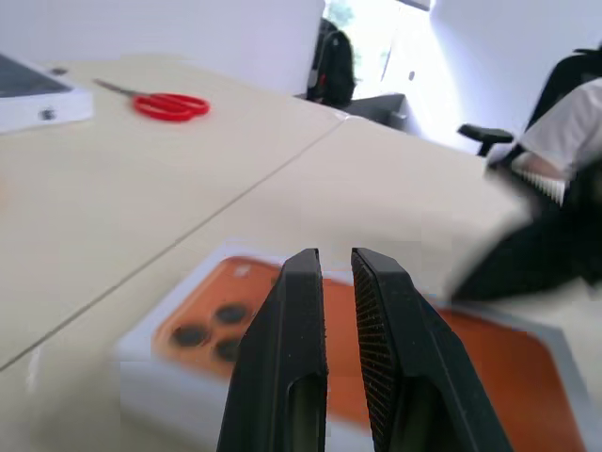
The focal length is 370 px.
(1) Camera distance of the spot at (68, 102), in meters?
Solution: 0.371 m
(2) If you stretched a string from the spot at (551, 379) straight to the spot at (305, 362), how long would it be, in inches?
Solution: 5.9 in
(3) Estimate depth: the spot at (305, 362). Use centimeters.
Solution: 5.8 cm
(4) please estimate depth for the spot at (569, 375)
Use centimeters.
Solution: 15.9 cm
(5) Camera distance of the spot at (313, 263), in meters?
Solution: 0.084 m
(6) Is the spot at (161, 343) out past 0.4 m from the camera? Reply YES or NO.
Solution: NO
